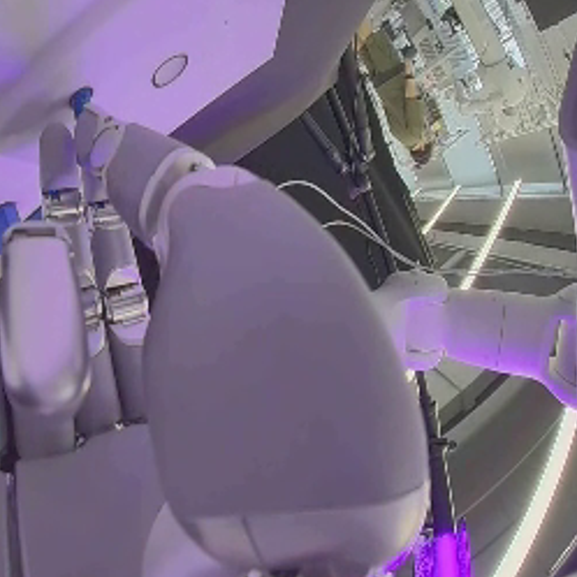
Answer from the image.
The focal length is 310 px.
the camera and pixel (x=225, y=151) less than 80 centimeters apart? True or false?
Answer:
true
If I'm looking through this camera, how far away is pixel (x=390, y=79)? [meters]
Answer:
2.572 meters
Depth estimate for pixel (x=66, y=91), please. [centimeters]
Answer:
9.1 centimeters
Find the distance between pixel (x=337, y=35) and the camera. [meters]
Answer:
0.301 meters
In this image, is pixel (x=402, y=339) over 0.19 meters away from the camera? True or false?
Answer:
true
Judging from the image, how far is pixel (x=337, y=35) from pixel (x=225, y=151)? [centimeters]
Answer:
22.4 centimeters
